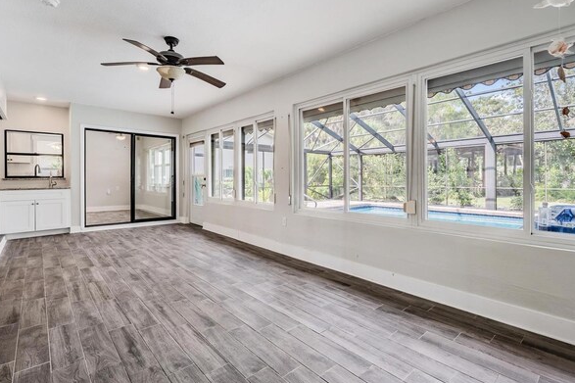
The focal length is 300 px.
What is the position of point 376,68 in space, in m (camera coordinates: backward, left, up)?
(-3.17, -0.96, 1.33)

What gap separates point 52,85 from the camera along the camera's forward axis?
4735mm

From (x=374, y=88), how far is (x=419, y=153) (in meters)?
0.91

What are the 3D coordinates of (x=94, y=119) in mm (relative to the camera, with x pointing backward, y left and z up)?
(-6052, 3961, 1470)

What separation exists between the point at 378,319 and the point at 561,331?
1232mm

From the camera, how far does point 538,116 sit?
225 cm

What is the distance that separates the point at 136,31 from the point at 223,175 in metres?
3.28

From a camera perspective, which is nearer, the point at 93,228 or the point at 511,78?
the point at 511,78

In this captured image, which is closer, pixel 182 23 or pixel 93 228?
pixel 182 23

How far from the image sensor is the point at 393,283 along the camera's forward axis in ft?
10.0

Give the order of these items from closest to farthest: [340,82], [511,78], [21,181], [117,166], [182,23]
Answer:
[511,78] < [182,23] < [340,82] < [21,181] < [117,166]

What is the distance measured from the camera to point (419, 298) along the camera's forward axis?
282 cm

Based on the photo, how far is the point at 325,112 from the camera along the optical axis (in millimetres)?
3909

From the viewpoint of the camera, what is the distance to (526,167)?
2.30 meters

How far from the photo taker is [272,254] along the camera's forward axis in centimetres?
440

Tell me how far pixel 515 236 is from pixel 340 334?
1569mm

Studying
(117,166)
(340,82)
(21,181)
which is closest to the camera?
(340,82)

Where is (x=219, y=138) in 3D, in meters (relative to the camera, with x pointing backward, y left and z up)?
(-6.02, 1.38, 1.08)

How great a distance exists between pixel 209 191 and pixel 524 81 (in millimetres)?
5517

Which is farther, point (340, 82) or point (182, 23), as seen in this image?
point (340, 82)

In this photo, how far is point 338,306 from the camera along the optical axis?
2658 mm

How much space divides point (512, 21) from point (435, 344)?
248cm

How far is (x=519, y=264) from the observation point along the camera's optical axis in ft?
7.43
